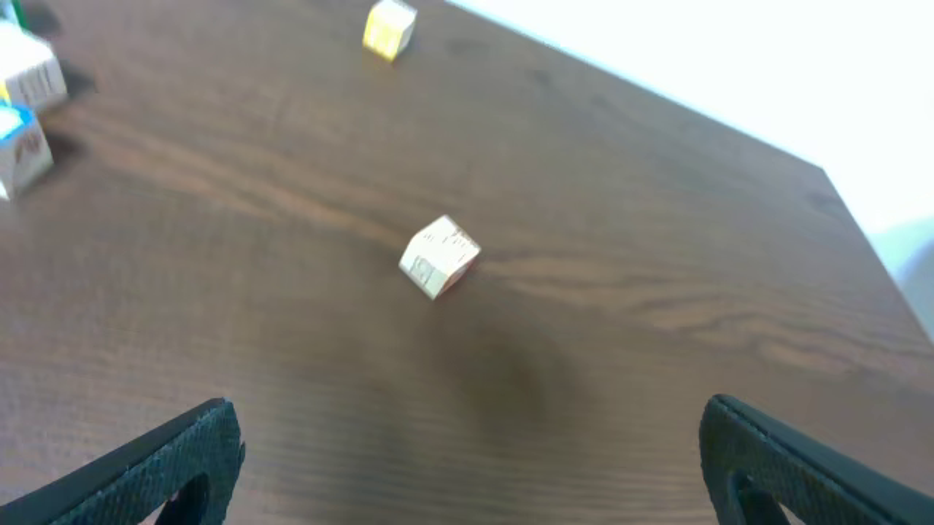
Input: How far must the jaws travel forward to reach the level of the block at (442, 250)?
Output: Approx. 7 inches.
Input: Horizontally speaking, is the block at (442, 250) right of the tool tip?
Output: No.
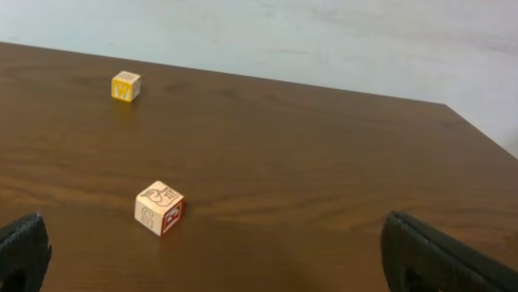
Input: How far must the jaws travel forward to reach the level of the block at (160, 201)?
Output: Approx. 6 inches.
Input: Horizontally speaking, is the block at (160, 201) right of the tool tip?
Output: No.
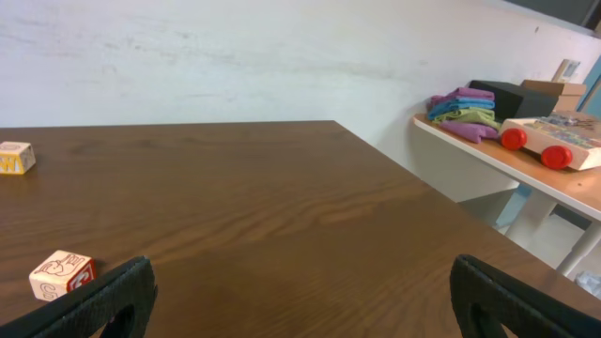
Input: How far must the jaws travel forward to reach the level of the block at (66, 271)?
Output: Approx. 4 inches.
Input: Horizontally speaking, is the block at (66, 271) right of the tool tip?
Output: No.
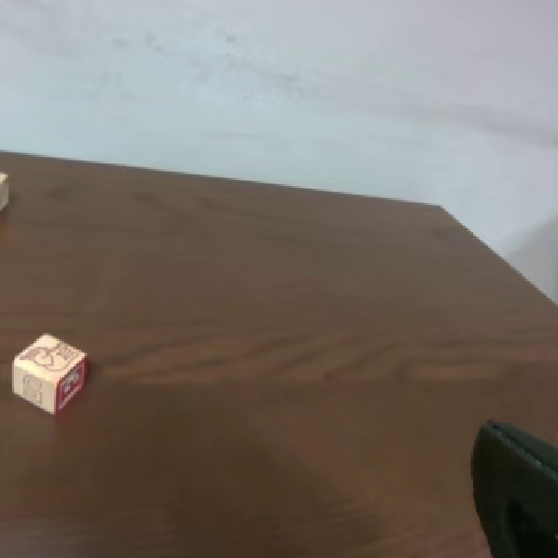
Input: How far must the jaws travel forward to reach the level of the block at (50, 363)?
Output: Approx. 7 inches.
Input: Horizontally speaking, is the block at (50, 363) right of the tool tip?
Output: No.
